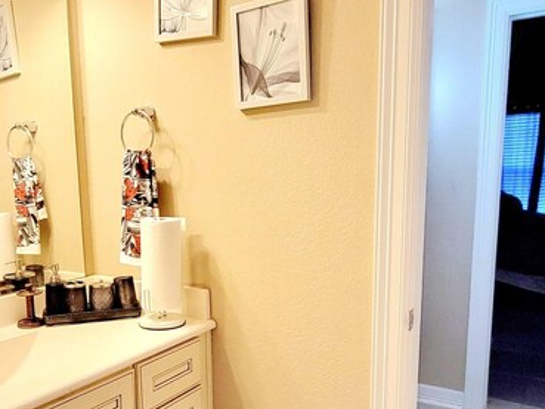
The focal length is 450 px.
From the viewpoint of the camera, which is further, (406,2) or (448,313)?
(448,313)

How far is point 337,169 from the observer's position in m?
1.27

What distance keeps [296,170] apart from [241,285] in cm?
42

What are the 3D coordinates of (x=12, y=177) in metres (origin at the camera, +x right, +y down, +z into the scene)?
(-0.85, -0.08, 1.61)

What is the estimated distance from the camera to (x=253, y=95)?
1.36 metres

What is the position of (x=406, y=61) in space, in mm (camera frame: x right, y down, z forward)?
(341, -357, 1134)

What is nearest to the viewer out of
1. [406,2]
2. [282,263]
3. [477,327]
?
[406,2]

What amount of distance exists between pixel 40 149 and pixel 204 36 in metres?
0.72

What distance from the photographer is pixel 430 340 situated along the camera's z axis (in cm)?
250

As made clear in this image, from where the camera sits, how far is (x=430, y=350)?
251 centimetres

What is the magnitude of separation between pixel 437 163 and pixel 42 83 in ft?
6.14

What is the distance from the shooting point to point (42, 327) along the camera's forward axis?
4.94 ft

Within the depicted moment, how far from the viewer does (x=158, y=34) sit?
1533 millimetres

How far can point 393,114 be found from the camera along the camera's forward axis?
3.79 ft

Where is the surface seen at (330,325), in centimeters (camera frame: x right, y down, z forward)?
(17, 36, 131)

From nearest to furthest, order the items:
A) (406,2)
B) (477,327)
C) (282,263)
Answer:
(406,2), (282,263), (477,327)

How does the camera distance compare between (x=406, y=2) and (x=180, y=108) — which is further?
(x=180, y=108)

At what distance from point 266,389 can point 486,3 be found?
83.8 inches

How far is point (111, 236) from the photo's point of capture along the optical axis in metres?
1.76

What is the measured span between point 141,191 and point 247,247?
1.34 ft

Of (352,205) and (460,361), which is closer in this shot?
(352,205)

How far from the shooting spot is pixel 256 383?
1451 millimetres

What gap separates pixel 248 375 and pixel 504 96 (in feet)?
6.01
